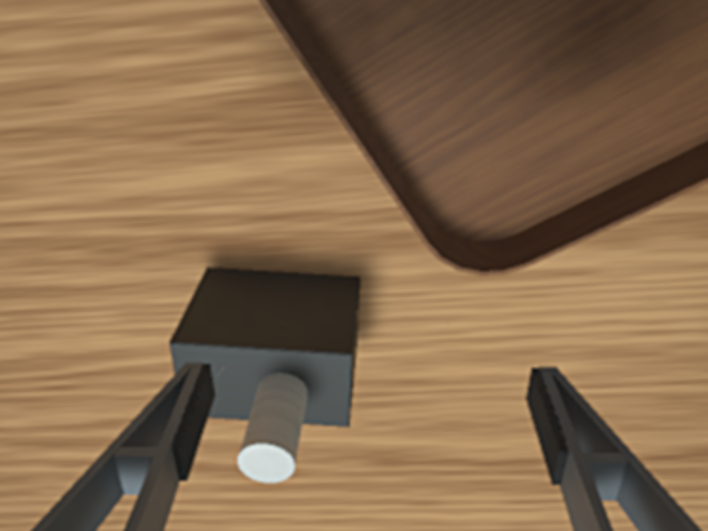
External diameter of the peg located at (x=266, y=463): 1.7 centimetres
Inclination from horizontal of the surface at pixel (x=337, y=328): 90°
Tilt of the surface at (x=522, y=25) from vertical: 90°
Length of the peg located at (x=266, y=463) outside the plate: 3.0 centimetres
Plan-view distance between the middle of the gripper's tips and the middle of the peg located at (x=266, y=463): 7.6 centimetres
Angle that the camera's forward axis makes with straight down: 33°
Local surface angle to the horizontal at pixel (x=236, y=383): 0°
